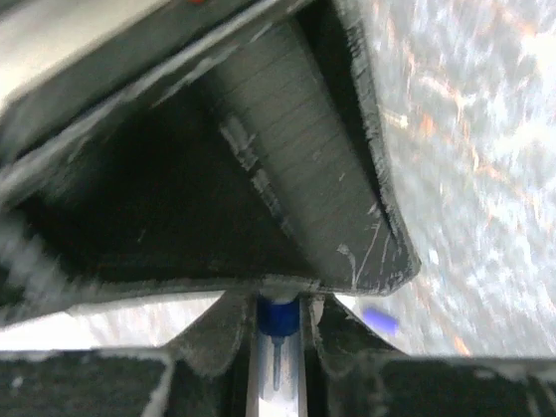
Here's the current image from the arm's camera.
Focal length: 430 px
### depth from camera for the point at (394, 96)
About 0.302 m from the camera.

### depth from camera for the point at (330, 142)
About 0.083 m from the camera.

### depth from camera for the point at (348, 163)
About 0.091 m from the camera.

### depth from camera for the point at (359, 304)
About 0.388 m from the camera.

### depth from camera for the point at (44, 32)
About 0.050 m from the camera.

